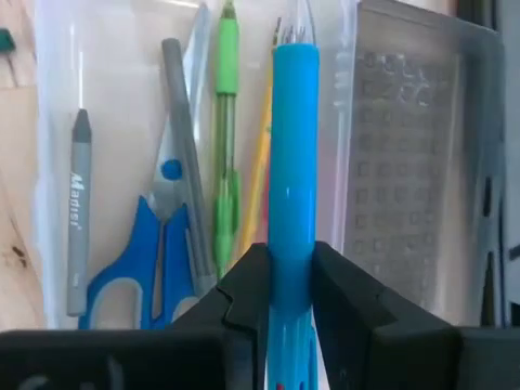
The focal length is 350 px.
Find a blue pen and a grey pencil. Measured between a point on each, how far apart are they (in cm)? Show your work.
Blue pen: pixel (296, 152), depth: about 9.4 cm
Grey pencil: pixel (79, 205), depth: about 14.7 cm
Gap in the image plane: about 8.6 cm
Depth gap = 14.7 - 9.4 = 5.3 cm
Straight-line distance = sqrt(gap in the image plane^2 + depth gap^2) = sqrt(8.6^2 + 5.3^2) = 10.1 cm
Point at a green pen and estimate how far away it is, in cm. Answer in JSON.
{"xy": [226, 131], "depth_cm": 17.2}
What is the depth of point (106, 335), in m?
0.035
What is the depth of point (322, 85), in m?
0.182
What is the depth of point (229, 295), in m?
0.072
